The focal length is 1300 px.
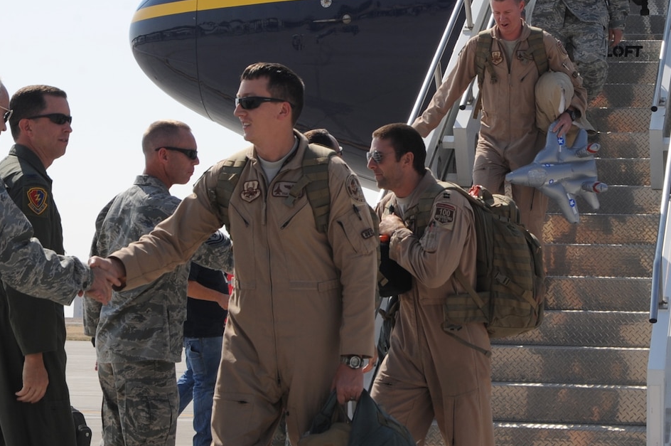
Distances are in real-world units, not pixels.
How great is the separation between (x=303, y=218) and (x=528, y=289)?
1130 mm

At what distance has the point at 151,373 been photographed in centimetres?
527

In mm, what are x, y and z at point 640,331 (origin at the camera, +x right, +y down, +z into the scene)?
(1557, 559, 6558)

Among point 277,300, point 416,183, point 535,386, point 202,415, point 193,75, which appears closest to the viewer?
point 277,300

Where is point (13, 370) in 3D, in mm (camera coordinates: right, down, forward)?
(-1118, 516, 4704)

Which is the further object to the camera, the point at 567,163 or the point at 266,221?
the point at 567,163

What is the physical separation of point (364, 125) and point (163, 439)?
5.86m

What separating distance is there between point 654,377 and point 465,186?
2331 mm

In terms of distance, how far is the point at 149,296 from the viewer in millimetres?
5319

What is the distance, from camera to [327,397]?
4.27m

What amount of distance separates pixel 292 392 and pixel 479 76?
123 inches

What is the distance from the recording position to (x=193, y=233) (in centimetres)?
454

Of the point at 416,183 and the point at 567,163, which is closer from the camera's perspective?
the point at 416,183

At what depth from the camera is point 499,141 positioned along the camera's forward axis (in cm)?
685

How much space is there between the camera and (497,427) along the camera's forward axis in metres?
6.18

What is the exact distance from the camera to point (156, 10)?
1171 centimetres

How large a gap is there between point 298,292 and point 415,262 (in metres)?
0.72

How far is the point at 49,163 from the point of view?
5062 millimetres

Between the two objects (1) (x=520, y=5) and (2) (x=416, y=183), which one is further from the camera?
(1) (x=520, y=5)

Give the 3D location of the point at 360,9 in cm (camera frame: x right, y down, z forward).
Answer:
(20, -172, 1052)

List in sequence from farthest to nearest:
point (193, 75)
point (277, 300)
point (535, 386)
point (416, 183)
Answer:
1. point (193, 75)
2. point (535, 386)
3. point (416, 183)
4. point (277, 300)

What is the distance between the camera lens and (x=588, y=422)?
623cm

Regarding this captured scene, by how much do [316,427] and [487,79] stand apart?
125 inches
